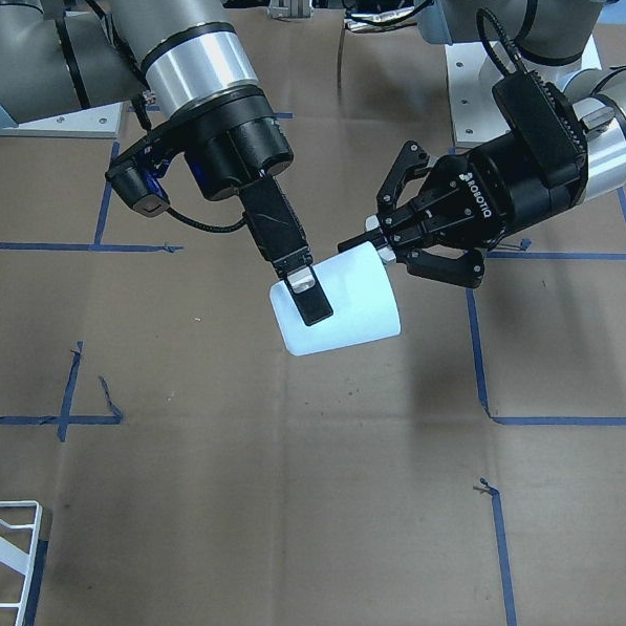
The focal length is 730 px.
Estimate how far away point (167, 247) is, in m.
0.97
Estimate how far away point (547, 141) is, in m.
0.49
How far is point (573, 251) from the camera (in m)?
0.99
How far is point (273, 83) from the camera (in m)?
1.12
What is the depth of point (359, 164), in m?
1.05
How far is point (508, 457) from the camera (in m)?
0.84
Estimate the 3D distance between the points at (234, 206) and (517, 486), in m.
0.52
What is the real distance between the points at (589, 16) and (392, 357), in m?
0.52
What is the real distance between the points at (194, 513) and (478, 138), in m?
0.66
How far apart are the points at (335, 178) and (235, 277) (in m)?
0.21
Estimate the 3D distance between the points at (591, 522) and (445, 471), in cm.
16.9
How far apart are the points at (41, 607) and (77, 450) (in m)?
0.17
